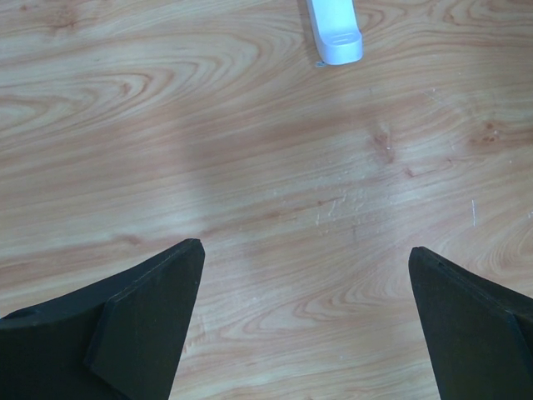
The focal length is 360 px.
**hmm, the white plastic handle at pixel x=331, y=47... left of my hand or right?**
Right.

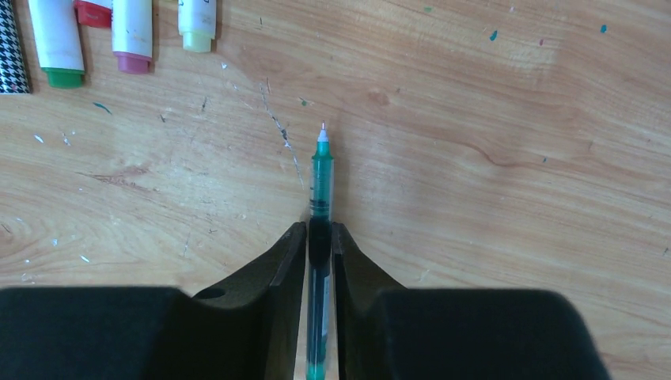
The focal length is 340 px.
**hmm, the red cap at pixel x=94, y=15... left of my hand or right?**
Left.

